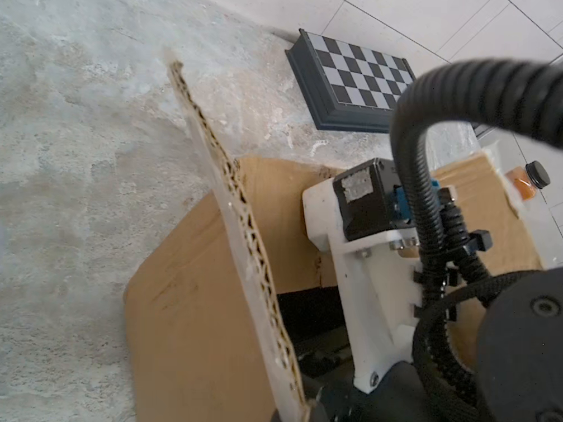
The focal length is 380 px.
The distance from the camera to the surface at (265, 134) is 43.1 centimetres.
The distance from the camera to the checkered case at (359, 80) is 52.8 centimetres.
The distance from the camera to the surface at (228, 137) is 40.0 centimetres.
